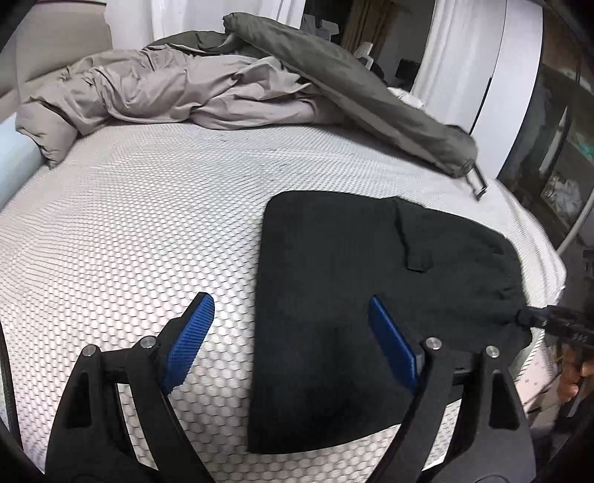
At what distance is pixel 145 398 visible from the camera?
45 mm

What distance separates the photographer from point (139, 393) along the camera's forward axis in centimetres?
4.6

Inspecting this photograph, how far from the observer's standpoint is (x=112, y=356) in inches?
2.36

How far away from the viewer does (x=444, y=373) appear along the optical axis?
2.17 inches
